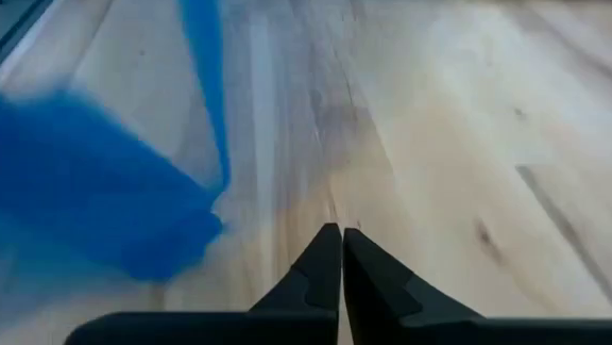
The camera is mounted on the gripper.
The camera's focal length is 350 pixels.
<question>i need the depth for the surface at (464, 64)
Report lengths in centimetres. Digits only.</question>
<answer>32.6</answer>
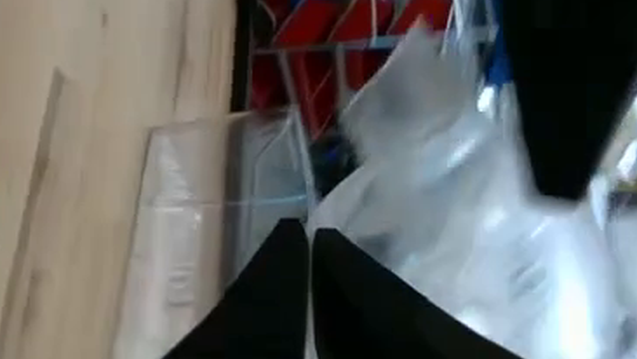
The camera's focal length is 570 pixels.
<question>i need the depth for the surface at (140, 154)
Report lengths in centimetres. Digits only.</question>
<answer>38.3</answer>
